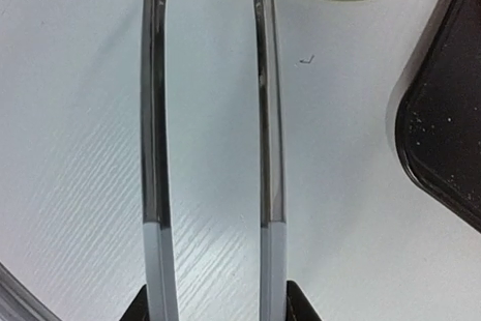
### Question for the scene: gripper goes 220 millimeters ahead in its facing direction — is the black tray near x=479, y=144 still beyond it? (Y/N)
N

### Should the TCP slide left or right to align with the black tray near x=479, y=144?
right

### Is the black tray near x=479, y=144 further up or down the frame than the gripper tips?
up

